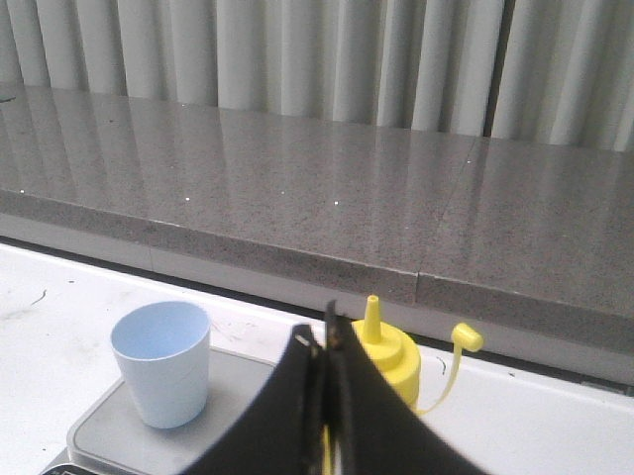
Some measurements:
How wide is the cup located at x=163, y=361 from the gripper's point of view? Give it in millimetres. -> Something like 67 mm.
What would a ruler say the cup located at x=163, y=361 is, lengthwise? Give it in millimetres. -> close to 101 mm
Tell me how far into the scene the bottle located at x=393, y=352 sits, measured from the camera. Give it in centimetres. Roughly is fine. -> The camera is 29 cm from the bottle located at x=393, y=352.
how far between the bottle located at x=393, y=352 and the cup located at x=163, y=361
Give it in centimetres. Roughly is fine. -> Just about 17 cm.
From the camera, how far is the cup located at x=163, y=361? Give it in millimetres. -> I'd say 356 mm.
